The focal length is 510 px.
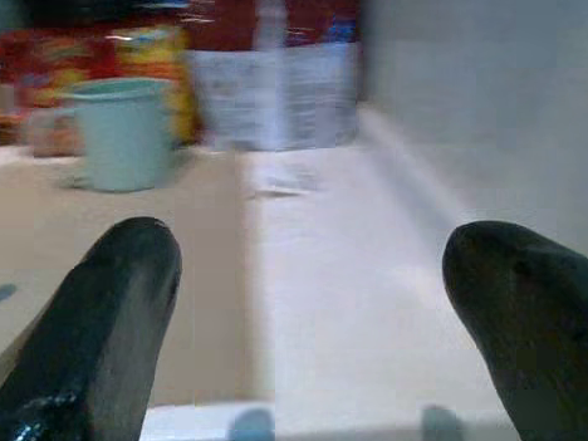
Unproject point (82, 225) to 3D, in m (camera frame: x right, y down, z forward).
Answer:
(-0.150, 0.003, 0.354)

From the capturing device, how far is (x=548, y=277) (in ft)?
0.246

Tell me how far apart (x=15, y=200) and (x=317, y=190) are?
0.245 meters

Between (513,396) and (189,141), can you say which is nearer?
(513,396)

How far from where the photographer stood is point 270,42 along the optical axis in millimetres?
469

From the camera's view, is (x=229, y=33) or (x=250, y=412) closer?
(x=250, y=412)

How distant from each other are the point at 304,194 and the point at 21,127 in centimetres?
31.7

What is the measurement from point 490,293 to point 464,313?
1.2 cm

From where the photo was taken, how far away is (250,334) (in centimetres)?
23.9

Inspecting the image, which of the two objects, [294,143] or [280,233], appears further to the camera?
[294,143]

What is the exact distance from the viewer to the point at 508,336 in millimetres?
84

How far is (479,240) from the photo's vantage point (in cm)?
9.3

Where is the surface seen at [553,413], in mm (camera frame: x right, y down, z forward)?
(37, 27, 74)

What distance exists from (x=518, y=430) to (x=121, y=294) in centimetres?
6.6

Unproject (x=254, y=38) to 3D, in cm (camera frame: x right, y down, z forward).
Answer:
(-3.7, -16.9, 46.5)

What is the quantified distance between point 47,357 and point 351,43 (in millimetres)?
464

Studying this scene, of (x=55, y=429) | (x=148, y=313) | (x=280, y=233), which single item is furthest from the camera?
(x=280, y=233)

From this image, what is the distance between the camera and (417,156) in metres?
0.347

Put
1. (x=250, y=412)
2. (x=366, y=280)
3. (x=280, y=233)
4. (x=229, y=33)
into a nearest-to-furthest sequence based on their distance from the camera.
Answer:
(x=250, y=412) < (x=366, y=280) < (x=280, y=233) < (x=229, y=33)

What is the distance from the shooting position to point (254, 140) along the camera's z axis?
19.63 inches

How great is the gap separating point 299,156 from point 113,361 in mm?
423

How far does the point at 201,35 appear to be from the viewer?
47.0 cm

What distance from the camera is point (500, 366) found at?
3.48 inches
